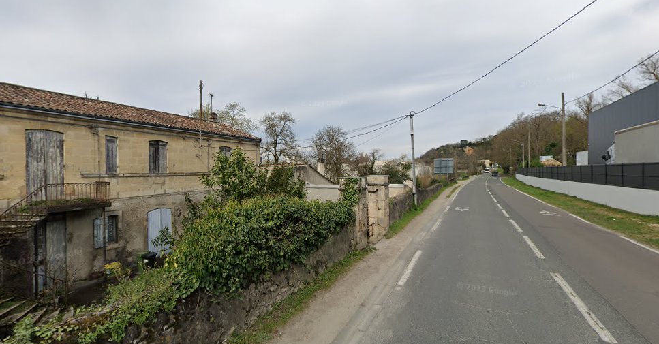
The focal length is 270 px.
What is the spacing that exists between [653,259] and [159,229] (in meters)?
18.8

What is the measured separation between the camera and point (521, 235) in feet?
32.0

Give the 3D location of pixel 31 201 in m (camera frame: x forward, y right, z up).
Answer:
(9.98, -11.19, -1.10)

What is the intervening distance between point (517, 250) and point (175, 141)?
16681 mm

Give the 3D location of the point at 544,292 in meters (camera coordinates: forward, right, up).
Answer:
(5.26, 4.14, -2.33)

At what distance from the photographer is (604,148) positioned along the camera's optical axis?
3056cm

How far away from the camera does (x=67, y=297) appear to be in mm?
10023

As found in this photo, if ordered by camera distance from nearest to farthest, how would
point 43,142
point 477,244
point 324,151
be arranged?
1. point 477,244
2. point 43,142
3. point 324,151

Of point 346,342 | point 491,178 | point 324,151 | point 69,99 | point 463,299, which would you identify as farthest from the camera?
point 491,178

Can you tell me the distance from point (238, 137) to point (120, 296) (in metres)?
16.7

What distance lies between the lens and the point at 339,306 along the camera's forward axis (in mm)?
5075

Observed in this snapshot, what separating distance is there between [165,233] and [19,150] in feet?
19.5

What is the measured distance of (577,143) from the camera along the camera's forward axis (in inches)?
1915

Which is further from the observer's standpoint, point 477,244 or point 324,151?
point 324,151

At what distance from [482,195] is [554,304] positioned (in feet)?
75.4

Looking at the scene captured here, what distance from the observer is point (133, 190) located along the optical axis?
43.2ft

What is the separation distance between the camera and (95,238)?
38.1ft

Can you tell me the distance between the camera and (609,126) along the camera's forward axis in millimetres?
29564

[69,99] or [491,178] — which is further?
[491,178]

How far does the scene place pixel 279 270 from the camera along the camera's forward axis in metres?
5.05

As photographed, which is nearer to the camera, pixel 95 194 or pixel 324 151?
pixel 95 194

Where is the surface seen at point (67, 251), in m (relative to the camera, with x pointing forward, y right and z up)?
(10.80, -10.62, -3.20)

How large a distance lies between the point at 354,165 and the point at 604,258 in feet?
98.0
